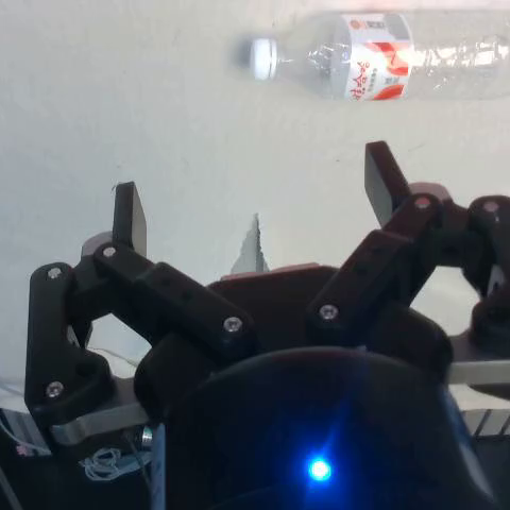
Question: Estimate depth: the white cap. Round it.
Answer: Around 52cm.

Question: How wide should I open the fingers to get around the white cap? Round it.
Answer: Around 2cm.

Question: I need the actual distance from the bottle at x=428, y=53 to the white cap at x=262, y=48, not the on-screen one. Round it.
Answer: Around 13cm.

